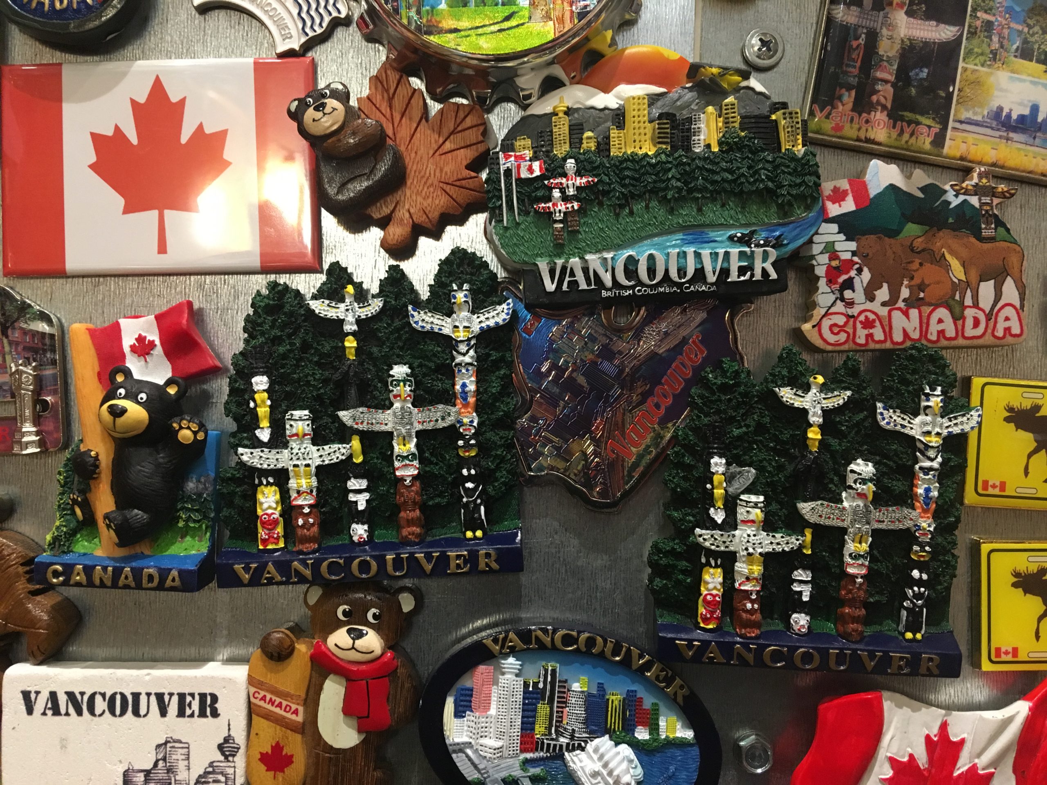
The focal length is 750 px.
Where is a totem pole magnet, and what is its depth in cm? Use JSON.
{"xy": [362, 425], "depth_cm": 15.3}
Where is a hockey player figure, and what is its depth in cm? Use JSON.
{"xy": [844, 279], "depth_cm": 16.1}
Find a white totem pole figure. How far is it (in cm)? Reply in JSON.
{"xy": [924, 491], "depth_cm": 15.2}
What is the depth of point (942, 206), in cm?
16.2
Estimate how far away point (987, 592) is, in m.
0.166
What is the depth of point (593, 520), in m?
0.166
